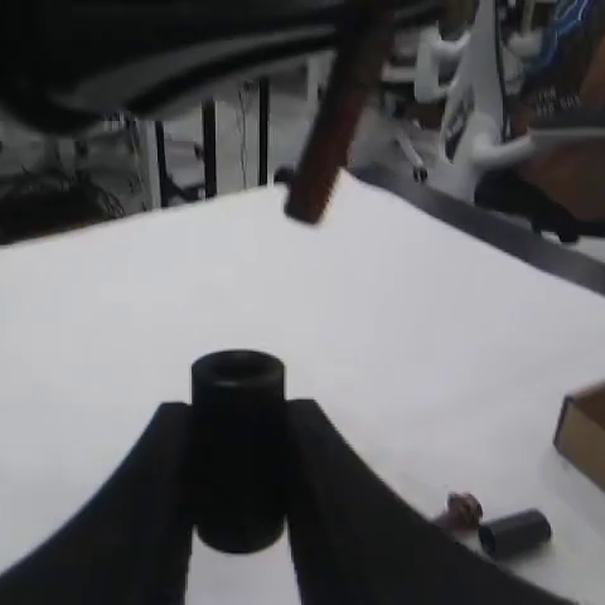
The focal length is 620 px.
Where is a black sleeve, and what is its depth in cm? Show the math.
Location: (237, 443)
Endpoints: (238, 349), (238, 553)
Span in pixels = 553 − 349 = 204 px
Real span ≈ 3.6 cm
Depth = focal length × real span / span in pixels = 620 × 3.6 / 204 = 10.9 cm
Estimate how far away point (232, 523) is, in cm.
10.6
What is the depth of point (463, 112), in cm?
160.4
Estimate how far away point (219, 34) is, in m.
0.116
